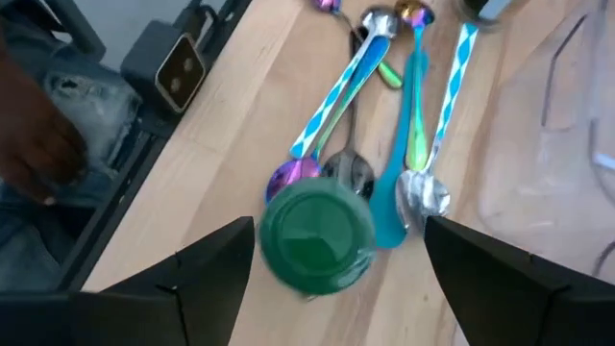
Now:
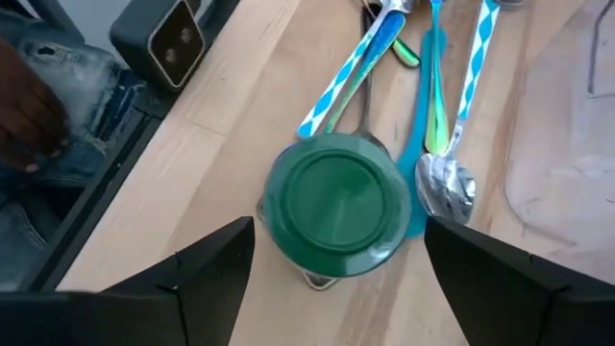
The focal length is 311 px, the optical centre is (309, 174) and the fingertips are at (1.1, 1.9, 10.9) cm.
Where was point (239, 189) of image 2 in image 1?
[238, 203]
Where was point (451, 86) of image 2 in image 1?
[431, 105]
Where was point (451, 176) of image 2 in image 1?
[427, 192]
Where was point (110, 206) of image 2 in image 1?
[122, 220]
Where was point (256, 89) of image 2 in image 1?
[252, 110]
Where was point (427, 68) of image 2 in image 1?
[408, 91]
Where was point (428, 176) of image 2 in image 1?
[406, 192]
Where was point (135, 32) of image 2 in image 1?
[145, 69]
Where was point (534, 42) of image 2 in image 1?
[509, 63]
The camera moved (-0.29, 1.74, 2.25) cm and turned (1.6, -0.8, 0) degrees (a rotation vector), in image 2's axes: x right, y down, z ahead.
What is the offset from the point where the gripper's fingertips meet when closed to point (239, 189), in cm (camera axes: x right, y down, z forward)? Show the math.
In image 1: (238, 203)
Lens distortion: small
With the camera's turn undone = (238, 203) rotated by (-1.6, 0.8, 0) degrees = (242, 212)
Disparity in y = 212 - 189 = 23 px
Pixels from centre = 212 - 174 = 38 px
Depth = (focal length * move down - pixels from centre * move ahead) / disparity = (311 * 1.74 - 38 * 2.25) / 23 = (541.14 - 85.5) / 23 = 455.64 / 23 = 19.8 cm
Right of the camera = (x - centre x) * depth / focal length = (239 - 309) * 19.8 / 311 = -4.5 cm
Down from the camera = (y - centre y) * depth / focal length = (189 - 174) * 19.8 / 311 = 1.0 cm
Offset = (right, down, depth) - fingertips = (-4.5, 1.0, 19.8) - (1.1, 1.9, 10.9) = (-5.6, -0.9, 8.9) cm
Would closing now pinch that exact spot? no
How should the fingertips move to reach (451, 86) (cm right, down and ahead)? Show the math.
In image 1: (431, 105)
Lens distortion: small
With the camera's turn undone = (431, 105) rotated by (-1.6, 0.8, 0) degrees = (435, 114)
Disparity in y = 114 - 86 = 28 px
Pixels from centre = 114 - 174 = -60 px
Depth = (focal length * move down - pixels from centre * move ahead) / disparity = (311 * 1.74 - (-60) * 2.25) / 28 = (541.14 - (-135)) / 28 = 676.14 / 28 = 24.1 cm
Right of the camera = (x - centre x) * depth / focal length = (451 - 309) * 24.1 / 311 = 11.0 cm
Down from the camera = (y - centre y) * depth / focal length = (86 - 174) * 24.1 / 311 = -6.8 cm
Offset = (right, down, depth) - fingertips = (11.0, -6.8, 24.1) - (1.1, 1.9, 10.9) = (9.9, -8.7, 13.2) cm
Would closing now pinch that exact spot? no
